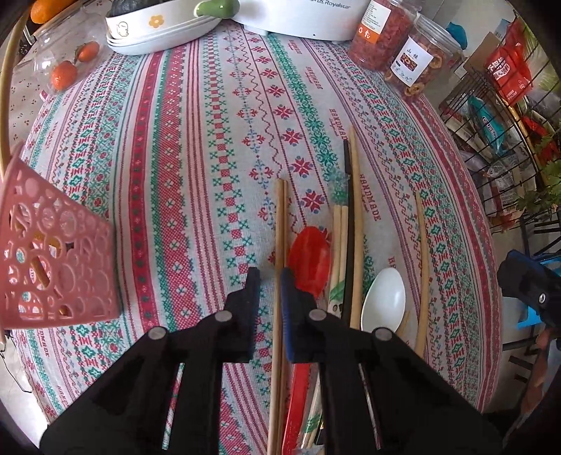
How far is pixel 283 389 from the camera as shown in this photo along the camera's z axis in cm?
10.5

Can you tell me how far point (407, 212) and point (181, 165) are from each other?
0.182 m

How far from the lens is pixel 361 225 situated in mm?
141

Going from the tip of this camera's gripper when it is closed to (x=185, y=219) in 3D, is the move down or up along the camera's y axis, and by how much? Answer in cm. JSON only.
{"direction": "up", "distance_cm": 3.5}

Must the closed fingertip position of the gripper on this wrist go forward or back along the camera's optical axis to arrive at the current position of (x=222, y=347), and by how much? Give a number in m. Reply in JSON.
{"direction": "back", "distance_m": 0.068}

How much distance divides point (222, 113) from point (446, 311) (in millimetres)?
261

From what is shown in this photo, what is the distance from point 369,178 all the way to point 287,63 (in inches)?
6.09

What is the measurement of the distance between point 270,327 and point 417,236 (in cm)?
13.6

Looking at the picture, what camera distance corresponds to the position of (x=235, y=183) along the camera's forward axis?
144mm

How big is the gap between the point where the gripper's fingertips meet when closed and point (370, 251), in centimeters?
7.3

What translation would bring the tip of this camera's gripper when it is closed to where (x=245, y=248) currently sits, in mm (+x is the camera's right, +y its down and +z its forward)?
(-15, -17, 2)

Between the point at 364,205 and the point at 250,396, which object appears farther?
the point at 364,205

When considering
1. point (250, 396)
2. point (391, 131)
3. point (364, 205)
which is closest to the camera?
point (250, 396)

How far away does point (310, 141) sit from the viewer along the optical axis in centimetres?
16.3

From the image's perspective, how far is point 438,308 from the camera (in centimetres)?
13.2

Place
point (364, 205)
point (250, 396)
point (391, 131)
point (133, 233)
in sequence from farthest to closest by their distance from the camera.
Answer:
point (391, 131), point (364, 205), point (133, 233), point (250, 396)

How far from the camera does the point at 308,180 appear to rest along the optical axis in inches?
5.99

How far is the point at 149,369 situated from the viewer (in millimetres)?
44

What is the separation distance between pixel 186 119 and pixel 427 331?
26.8 cm

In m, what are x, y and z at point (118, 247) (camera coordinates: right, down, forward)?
(-0.105, 0.019, 0.121)

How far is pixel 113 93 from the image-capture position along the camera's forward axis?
0.510 feet

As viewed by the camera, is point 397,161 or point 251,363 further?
point 397,161

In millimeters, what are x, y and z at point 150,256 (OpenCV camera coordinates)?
(-77, 23, 123)

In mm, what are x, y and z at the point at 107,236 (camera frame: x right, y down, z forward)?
(-111, 11, 116)

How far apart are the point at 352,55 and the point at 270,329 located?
32.3 cm

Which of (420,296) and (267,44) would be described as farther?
(267,44)

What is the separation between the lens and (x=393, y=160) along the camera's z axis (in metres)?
0.171
